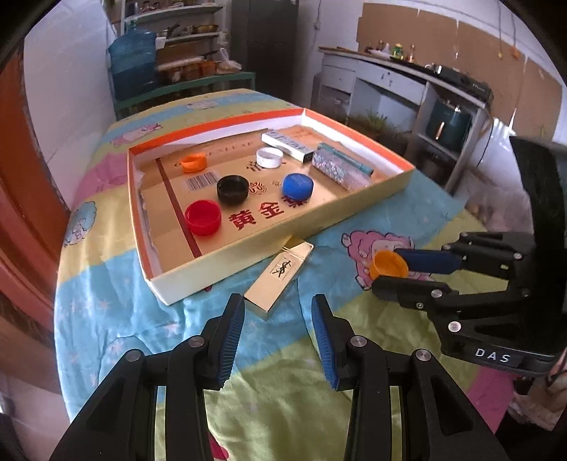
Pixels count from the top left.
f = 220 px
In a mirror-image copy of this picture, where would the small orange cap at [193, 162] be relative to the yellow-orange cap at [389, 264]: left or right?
Right
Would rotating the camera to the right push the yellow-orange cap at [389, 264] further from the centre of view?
No
